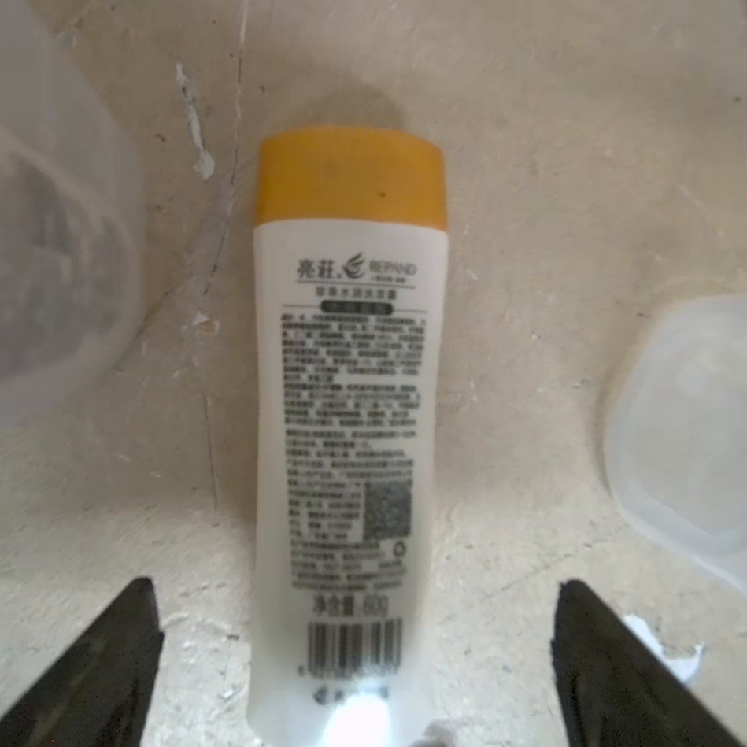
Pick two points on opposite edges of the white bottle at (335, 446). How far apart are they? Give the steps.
Actual size ≈ 3.6 cm
Endpoints: (258, 444), (433, 450)
Size in the image = √((433 - 258)² + (450 - 444)²) = 175 px
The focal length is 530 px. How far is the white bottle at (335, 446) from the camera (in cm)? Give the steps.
Distance = focal length · actual size / size in the image = 530 · 3.6 / 175 = 10.9 cm
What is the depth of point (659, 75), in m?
0.147
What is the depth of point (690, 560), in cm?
14.6
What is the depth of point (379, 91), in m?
0.132
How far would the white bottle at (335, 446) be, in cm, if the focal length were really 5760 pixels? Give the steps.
Distance = focal length · actual size / size in the image = 5760 · 3.6 / 175 = 118.5 cm
